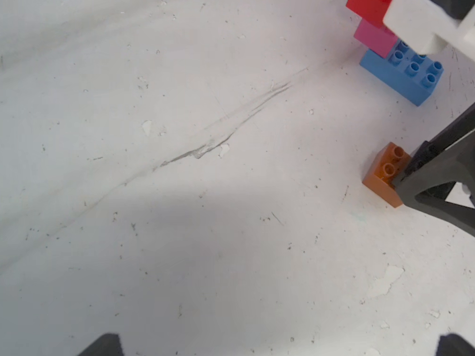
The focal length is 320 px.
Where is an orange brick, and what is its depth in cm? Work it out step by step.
Pixel: (393, 159)
Edges: (379, 196), (405, 153)
Apparent size = sqrt((405 - 379)^2 + (196 - 153)^2) = 50 px
True size: about 3.5 cm
Distance from the camera = focal length * true size / apparent size = 320 * 3.5 / 50 = 22.4 cm
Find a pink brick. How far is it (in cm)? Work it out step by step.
Pixel: (374, 37)
Edges: (358, 26), (392, 47)
Apparent size = sqrt((392 - 358)^2 + (47 - 26)^2) = 40 px
True size: about 3.1 cm
Distance from the camera = focal length * true size / apparent size = 320 * 3.1 / 40 = 24.8 cm
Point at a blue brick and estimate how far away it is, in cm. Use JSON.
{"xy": [406, 70], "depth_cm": 26.3}
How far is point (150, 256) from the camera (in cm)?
19.7
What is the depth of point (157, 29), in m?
0.252
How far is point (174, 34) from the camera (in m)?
0.254
